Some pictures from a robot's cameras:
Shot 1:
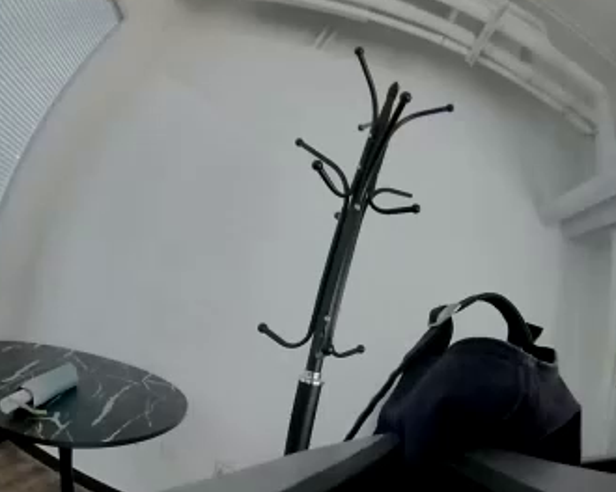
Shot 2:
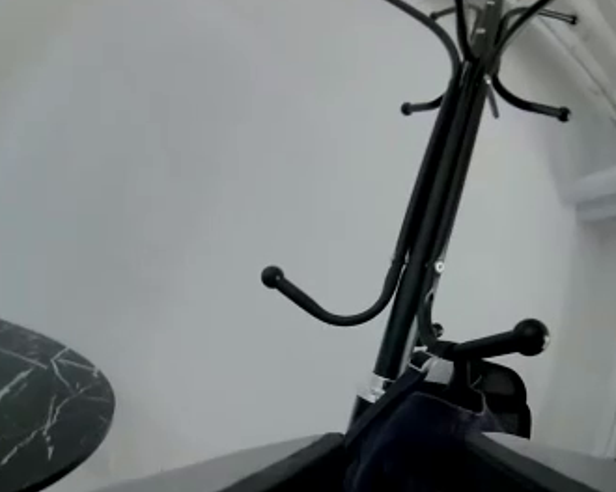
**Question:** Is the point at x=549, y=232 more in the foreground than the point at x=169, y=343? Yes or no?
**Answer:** No.

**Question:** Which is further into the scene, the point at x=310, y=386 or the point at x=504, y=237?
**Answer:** I think the point at x=504, y=237.

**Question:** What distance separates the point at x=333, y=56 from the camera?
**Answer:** It's roughly 3.4 feet from the lens.

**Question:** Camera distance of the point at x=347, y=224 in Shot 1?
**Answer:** Estimated at 2.0 feet.

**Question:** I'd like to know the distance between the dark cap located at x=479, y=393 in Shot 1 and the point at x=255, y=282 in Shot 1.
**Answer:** About 4.0 feet.

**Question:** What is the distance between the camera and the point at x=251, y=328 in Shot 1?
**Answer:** Roughly 3.9 feet from the viewpoint.

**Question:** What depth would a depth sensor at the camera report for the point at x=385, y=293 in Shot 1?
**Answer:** Estimated at 3.9 feet.

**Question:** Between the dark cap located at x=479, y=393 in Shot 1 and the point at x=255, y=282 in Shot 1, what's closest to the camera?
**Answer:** Should be the dark cap located at x=479, y=393 in Shot 1.

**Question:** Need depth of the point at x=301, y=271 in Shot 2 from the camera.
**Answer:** Approximately 2.9 feet.

